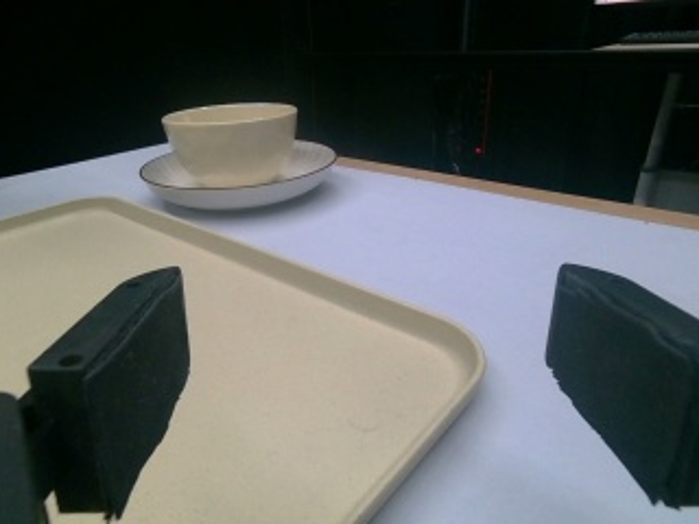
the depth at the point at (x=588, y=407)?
Approximately 9.0cm.
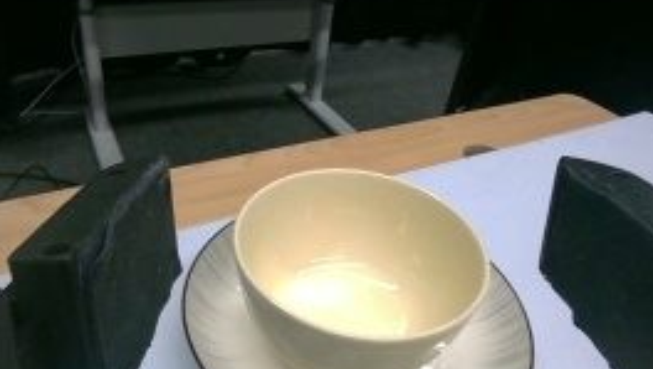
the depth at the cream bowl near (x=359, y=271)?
Approximately 31.6cm.
